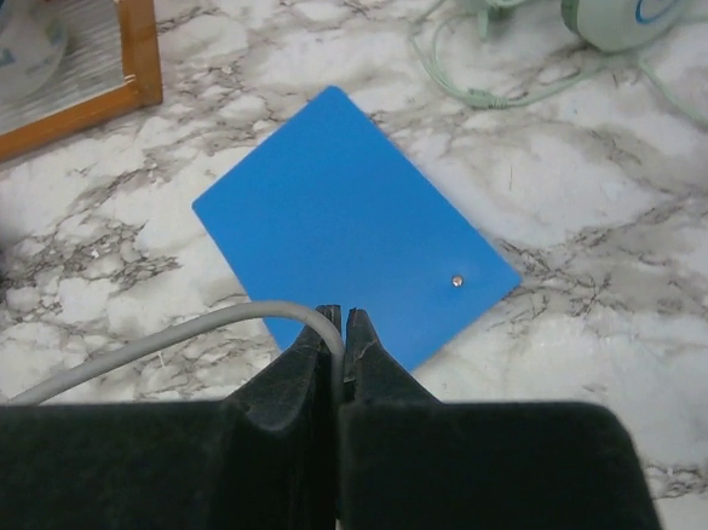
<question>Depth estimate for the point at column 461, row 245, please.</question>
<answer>The distance from the camera to the point at column 461, row 245 is 32 cm.</answer>
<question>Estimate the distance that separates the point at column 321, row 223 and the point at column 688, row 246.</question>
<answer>The distance from the point at column 321, row 223 to the point at column 688, row 246 is 25 cm.</answer>
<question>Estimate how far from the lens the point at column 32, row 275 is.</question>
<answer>Looking through the camera, the point at column 32, row 275 is about 45 cm away.</answer>
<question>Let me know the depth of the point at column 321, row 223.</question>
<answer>The estimated depth of the point at column 321, row 223 from the camera is 37 cm.</answer>
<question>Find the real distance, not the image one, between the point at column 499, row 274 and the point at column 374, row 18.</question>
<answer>The point at column 374, row 18 lies at a distance from the point at column 499, row 274 of about 25 cm.</answer>
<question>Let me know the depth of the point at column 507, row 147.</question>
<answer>From the lens, the point at column 507, row 147 is about 35 cm away.</answer>
